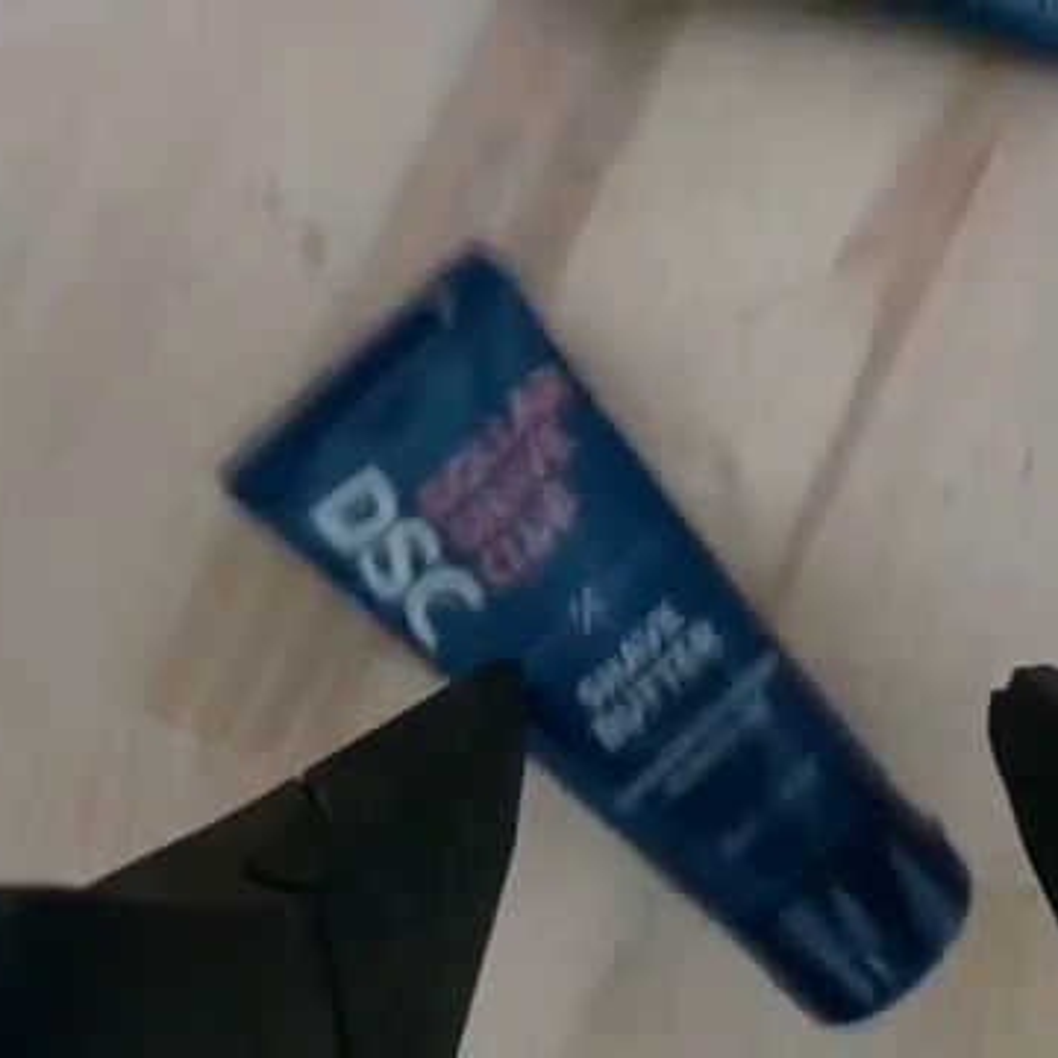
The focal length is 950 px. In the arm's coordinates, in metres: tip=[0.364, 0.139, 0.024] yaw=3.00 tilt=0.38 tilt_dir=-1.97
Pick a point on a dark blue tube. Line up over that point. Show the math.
Dark blue tube: pixel (601, 662)
Where the gripper would land: (751, 692)
Error right in the image: about -0.018 m
Error up in the image: about 0.004 m
Image right, in the arm's axes = (cos(yaw), sin(yaw)) = (cos(3.00), sin(3.00)) = (-0.990, 0.141)
Image up, in the arm's axes = (-sin(yaw), cos(yaw)) = (-0.141, -0.990)
Move = error right * image right + error up * image up = -0.018 * (-0.990, 0.141) + 0.004 * (-0.141, -0.990) = (0.017, -0.006) m
Target = tip + move = (0.364, 0.139) + (0.017, -0.006) = (0.381, 0.133) m
Distance to move = sqrt(0.017^2 + (-0.006)^2) = 0.018 m
Lined up before moving (within 0.02 m)? 0.018 < 0.02, so yes
